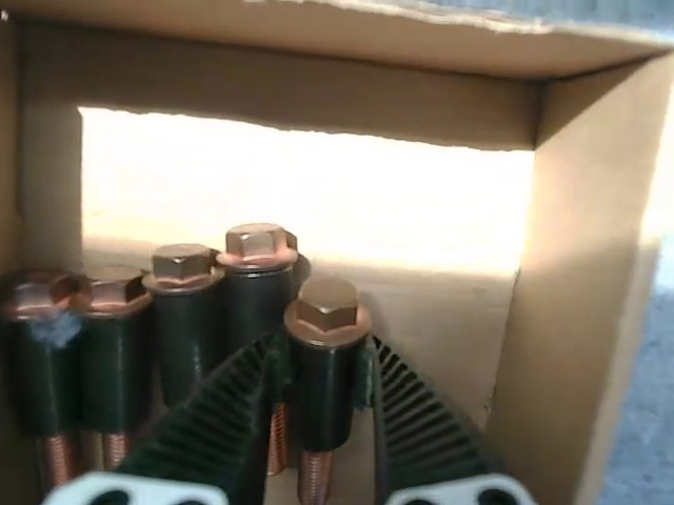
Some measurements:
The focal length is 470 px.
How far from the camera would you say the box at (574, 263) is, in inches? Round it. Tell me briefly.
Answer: It's 4 in away.
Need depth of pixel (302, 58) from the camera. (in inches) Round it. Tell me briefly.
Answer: The camera is 5 in from pixel (302, 58).
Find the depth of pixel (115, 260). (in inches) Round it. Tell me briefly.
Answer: The depth is 5 in.
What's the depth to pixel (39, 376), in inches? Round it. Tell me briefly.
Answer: Pixel (39, 376) sits about 5 in away.
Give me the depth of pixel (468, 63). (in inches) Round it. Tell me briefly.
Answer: Pixel (468, 63) sits about 5 in away.
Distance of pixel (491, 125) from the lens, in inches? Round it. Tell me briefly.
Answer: Its depth is about 5 in.
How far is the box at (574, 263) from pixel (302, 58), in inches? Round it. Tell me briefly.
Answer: 3 in or so.
